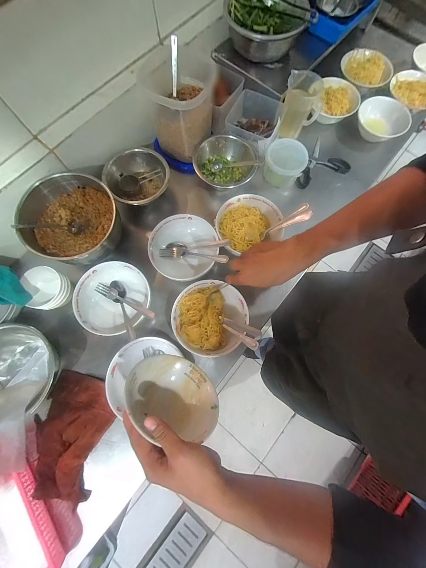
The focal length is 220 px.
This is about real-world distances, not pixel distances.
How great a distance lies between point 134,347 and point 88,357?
122 mm

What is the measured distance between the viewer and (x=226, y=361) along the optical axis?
546 millimetres

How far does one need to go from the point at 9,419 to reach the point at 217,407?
40.3 cm

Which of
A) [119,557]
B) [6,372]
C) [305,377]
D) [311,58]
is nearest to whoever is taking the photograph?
[305,377]

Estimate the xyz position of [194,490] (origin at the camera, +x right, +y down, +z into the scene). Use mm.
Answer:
(-21, 242, 257)

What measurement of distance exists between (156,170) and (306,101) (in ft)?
1.480

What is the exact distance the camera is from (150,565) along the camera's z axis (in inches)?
45.60

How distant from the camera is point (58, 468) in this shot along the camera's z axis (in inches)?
17.63

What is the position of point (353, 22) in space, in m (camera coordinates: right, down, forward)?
(0.402, -0.748, 0.627)

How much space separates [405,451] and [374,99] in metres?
0.911

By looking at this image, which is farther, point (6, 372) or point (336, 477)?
point (336, 477)

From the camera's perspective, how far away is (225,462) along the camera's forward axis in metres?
1.248

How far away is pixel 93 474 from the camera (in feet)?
2.676

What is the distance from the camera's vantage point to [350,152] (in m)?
0.698

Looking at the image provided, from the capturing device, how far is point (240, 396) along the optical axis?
1345 mm

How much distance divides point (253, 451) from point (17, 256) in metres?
1.476

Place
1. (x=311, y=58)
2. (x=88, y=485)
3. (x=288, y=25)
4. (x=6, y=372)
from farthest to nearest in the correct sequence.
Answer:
(x=88, y=485)
(x=311, y=58)
(x=288, y=25)
(x=6, y=372)

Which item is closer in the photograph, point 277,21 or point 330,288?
point 330,288

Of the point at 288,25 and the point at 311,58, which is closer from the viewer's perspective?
the point at 288,25

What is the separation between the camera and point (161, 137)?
0.599 meters

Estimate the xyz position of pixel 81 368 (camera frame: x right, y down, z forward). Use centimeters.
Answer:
(-31.1, 20.0, 51.9)

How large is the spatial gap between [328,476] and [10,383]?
1.537 m

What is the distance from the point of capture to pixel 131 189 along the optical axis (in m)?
0.613
